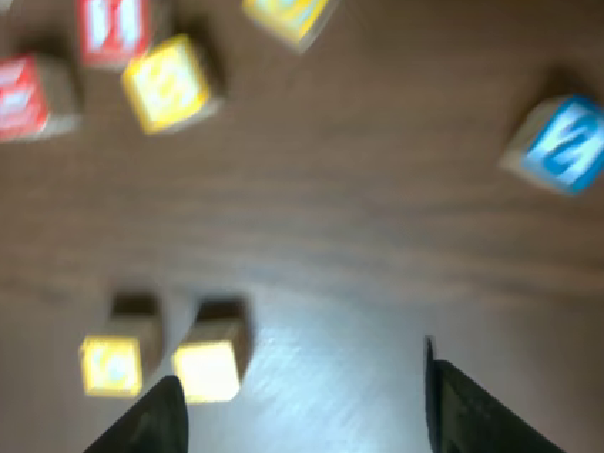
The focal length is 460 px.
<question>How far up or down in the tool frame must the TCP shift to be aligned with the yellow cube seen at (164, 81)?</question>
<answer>4.9cm up</answer>
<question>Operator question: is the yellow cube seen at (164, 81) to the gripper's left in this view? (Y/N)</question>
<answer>Y</answer>
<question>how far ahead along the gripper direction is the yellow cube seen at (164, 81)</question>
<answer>approximately 14.2cm</answer>
